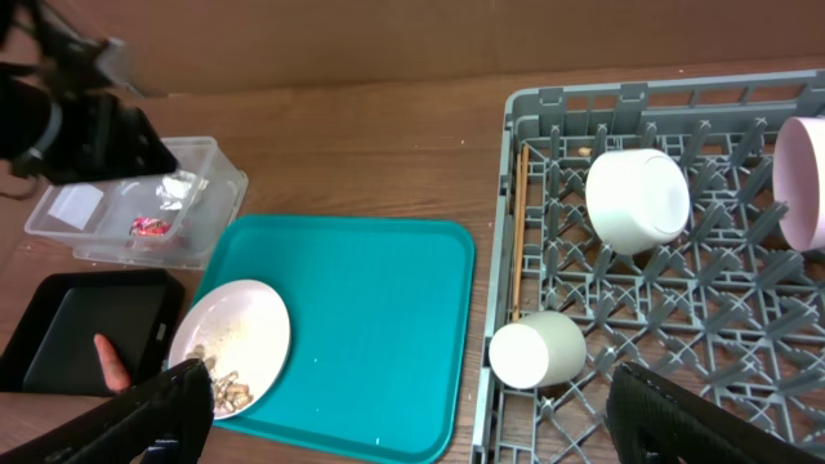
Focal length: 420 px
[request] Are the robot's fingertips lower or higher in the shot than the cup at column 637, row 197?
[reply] Lower
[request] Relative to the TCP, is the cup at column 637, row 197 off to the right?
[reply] Yes
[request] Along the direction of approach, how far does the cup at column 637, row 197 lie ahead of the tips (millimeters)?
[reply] 321 mm
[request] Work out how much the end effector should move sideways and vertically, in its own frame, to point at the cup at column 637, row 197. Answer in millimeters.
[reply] Right by 226 mm, then down by 71 mm
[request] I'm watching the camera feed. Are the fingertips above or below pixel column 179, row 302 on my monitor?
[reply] Below
